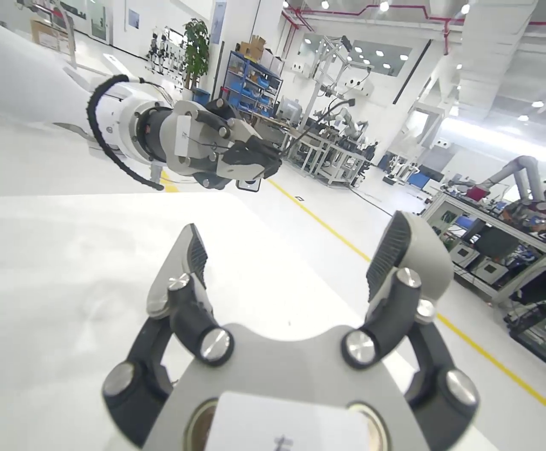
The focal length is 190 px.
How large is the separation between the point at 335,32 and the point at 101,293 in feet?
24.819

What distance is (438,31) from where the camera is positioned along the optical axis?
4438 mm

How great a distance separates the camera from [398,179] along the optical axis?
6056mm

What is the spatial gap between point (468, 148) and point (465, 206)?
3840mm

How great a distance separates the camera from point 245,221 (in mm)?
642

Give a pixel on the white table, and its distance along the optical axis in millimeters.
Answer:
(85, 257), 342 millimeters

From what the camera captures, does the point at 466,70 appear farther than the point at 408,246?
Yes

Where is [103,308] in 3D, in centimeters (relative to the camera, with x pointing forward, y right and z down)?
(29.3, -28.6, 15.0)

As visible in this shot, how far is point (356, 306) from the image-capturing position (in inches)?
57.20

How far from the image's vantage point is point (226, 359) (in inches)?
2.11

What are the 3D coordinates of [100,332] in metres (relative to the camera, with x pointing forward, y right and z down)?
(0.269, -0.268, 0.172)

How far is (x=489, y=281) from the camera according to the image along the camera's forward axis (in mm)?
2331

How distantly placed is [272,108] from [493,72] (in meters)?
4.749

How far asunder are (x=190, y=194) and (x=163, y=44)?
677.8cm

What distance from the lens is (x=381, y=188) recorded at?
558.4 cm

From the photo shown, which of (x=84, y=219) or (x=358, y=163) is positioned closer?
(x=84, y=219)

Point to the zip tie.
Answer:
(312, 127)

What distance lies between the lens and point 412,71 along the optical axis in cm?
492.3

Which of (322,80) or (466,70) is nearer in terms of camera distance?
(322,80)
